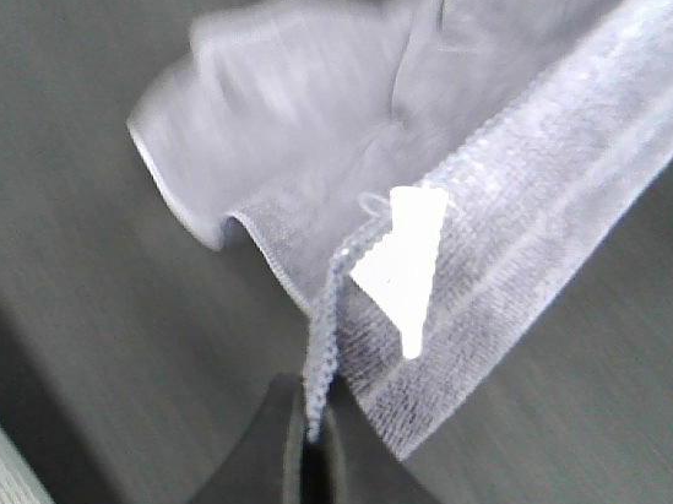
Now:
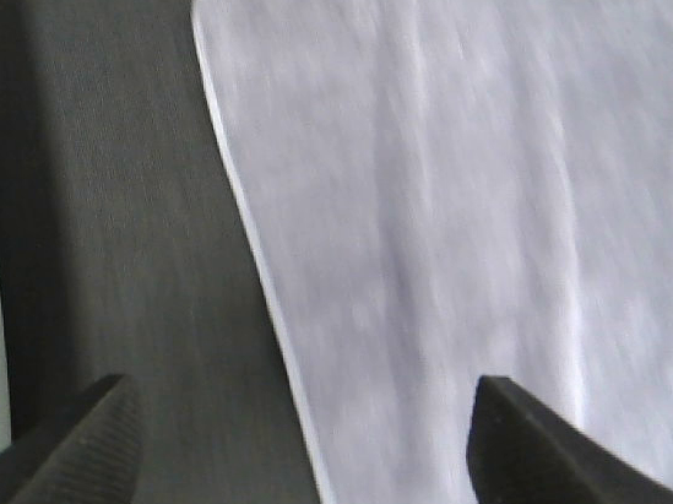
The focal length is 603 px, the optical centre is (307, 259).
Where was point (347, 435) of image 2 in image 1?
out of view
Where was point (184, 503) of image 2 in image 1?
out of view
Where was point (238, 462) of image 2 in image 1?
out of view
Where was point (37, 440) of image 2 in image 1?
on the gripper
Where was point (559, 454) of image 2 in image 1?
on the gripper
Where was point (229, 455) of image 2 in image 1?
out of view
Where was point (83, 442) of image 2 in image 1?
on the gripper
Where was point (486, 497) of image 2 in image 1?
on the gripper
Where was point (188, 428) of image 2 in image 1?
out of view
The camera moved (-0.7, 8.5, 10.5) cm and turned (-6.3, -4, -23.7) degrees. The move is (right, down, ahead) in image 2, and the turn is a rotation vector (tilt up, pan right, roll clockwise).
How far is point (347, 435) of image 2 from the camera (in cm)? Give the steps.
Match in image 1: out of view, so can't triangulate
Depth by eye ≈ 27.4 cm
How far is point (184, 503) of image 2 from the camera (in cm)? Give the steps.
Match in image 1: out of view, so can't triangulate
Depth by eye ≈ 26.7 cm
